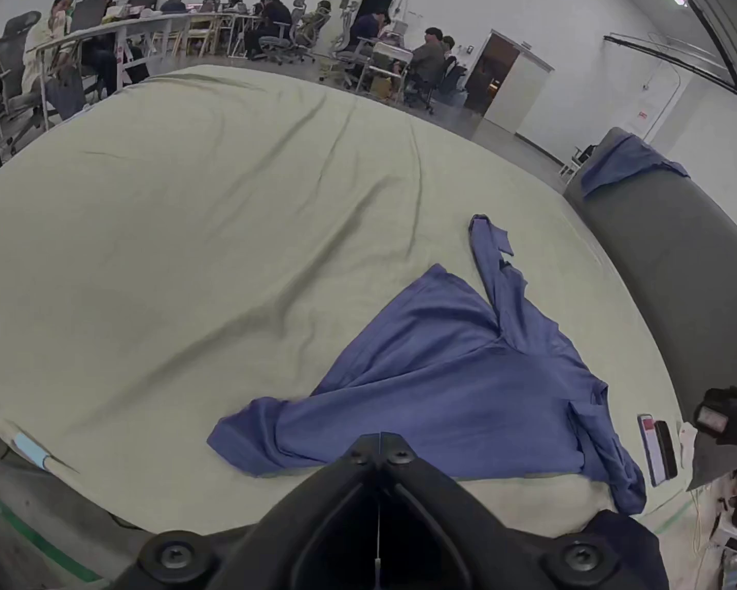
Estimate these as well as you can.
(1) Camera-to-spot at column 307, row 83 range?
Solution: About 102 cm.
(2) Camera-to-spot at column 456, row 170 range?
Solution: About 82 cm.
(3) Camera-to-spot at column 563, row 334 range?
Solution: About 48 cm.
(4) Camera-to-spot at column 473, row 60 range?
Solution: About 492 cm.
